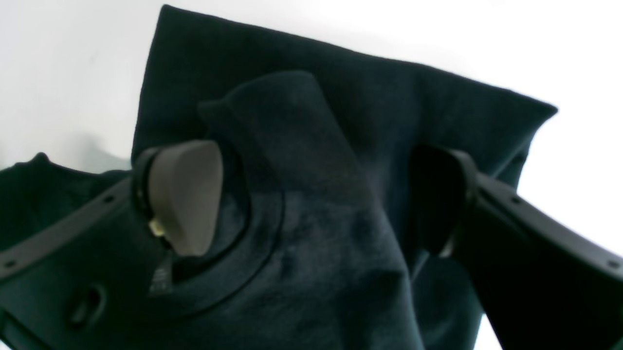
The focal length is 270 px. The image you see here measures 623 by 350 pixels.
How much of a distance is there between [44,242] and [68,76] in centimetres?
24.6

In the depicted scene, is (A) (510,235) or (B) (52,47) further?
(B) (52,47)

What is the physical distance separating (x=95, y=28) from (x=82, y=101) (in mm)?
59

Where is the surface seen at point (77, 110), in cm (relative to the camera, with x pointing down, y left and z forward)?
(-5.5, 19.9, 22.3)

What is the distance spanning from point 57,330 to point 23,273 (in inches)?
0.51

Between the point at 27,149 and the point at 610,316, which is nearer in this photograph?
the point at 610,316

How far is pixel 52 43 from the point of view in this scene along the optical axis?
21.4 centimetres

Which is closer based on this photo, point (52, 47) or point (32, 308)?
point (32, 308)

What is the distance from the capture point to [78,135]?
227 mm

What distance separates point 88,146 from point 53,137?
0.111 ft

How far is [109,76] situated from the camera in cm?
21.7

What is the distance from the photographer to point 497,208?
0.208ft

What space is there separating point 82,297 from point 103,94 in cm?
22.9

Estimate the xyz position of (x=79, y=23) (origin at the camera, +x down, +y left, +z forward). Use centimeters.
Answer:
(-12.2, 18.7, 21.1)

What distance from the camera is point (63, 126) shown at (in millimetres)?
227

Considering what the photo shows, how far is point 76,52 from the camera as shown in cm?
21.5

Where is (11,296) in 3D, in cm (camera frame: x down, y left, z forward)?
(1.9, 4.8, 4.2)

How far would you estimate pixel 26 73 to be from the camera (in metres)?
0.22

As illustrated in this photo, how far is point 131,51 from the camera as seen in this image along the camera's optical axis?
212mm

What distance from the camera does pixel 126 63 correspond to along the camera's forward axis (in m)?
0.21
